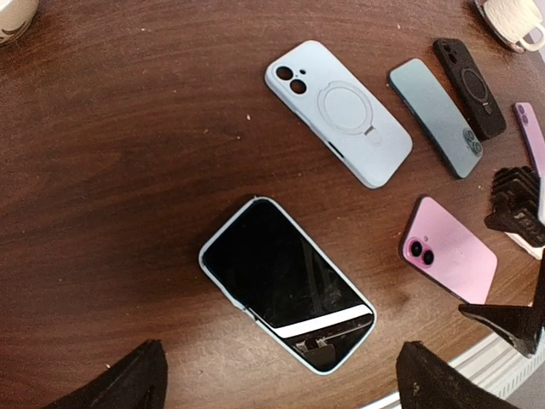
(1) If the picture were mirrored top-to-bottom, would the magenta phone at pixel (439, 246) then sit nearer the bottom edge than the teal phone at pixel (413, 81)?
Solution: no
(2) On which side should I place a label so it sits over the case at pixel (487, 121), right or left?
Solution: right
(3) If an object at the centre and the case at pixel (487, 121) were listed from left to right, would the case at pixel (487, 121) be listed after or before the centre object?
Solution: after
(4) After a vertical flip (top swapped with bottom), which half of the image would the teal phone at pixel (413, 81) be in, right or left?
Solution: right
